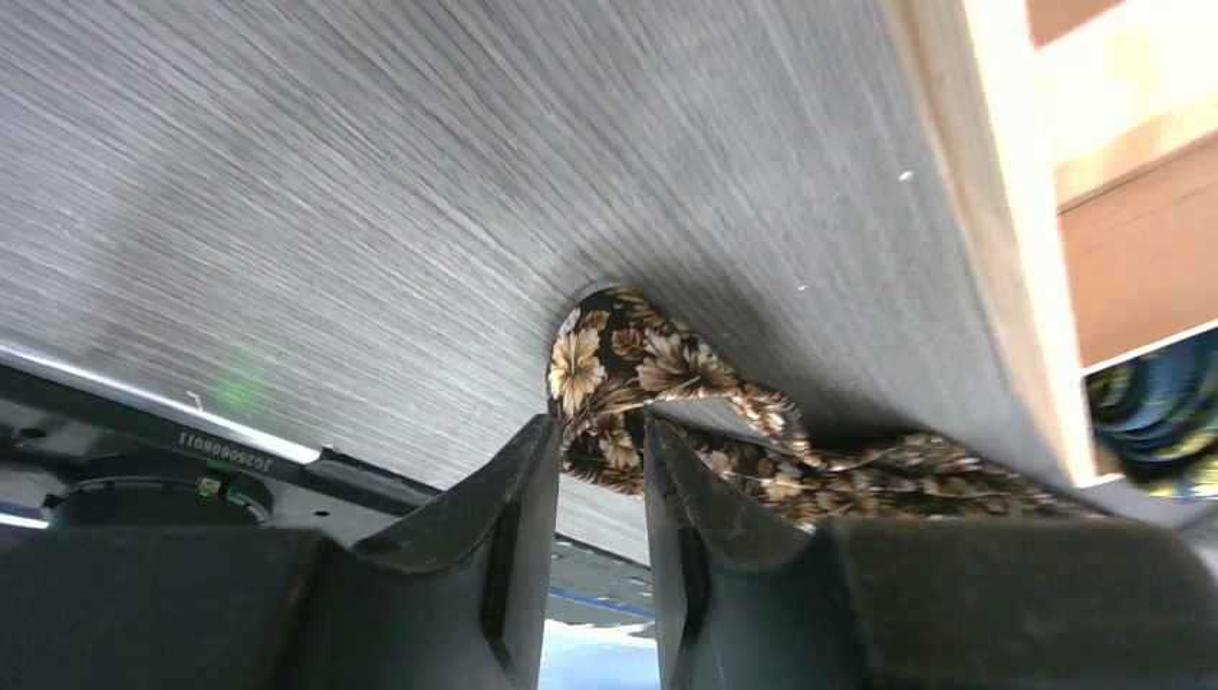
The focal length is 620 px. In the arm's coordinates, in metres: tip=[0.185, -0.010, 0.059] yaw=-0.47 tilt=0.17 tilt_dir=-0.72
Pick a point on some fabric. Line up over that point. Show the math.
Fabric: pixel (632, 360)
Going straight down, the gripper lands at: (571, 277)
Offset right in the picture ~ 0.013 m
Offset up in the picture ~ -0.009 m
Picture right, in the arm's axes = (cos(yaw), sin(yaw)) = (cos(-0.47), sin(-0.47)) = (0.892, -0.453)
Picture up, in the arm's axes = (-sin(yaw), cos(yaw)) = (0.453, 0.892)
Move = offset right * picture right + offset up * picture up = 0.013 * (0.892, -0.453) + (-0.009) * (0.453, 0.892) = (0.008, -0.014) m
Goal = tip + move = (0.185, -0.010) + (0.008, -0.014) = (0.193, -0.024) m
Length of the move = sqrt(0.008**2 + (-0.014)**2) = 0.016 m
Lined up before moving (within 0.02 m)? 0.016 < 0.02, so yes
